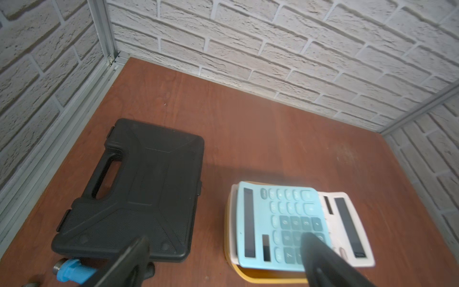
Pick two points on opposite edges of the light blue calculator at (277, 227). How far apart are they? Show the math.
Physical span ≈ 15.6 cm
Edge pixels: (235, 224), (328, 231)
Apparent span = √((328 - 235)² + (231 - 224)²) = 93 px
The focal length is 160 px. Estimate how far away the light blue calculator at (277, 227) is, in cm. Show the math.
Depth = focal length · physical span / apparent span = 160 · 15.6 / 93 = 26.8 cm
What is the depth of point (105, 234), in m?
0.235
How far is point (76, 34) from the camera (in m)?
0.396
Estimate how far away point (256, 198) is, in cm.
28.7
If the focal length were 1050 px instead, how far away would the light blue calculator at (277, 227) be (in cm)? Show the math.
Depth = focal length · physical span / apparent span = 1050 · 15.6 / 93 = 176.1 cm
